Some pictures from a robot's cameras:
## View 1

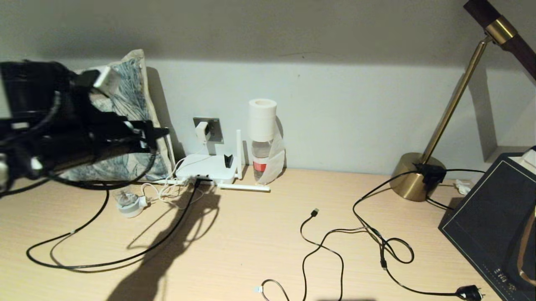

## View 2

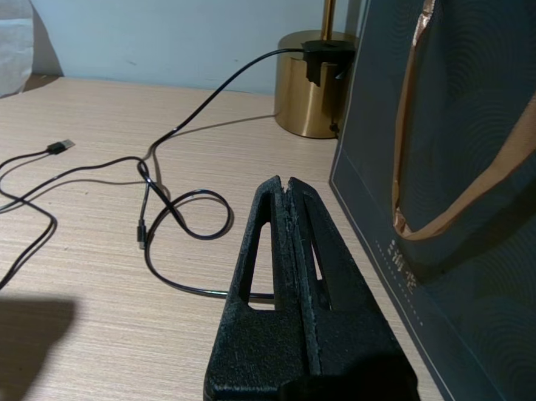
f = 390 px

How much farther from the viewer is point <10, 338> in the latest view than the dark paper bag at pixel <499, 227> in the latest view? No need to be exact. Estimated 0.08 m.
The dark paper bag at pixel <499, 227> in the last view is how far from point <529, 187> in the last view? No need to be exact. Looks like 0.03 m.
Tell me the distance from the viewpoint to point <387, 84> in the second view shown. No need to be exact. The depth is 0.32 m.
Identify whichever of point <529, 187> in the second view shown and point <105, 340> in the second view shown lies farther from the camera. Probably point <105, 340> in the second view shown.
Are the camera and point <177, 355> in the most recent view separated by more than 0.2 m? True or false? true
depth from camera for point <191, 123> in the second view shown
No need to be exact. About 0.56 m.
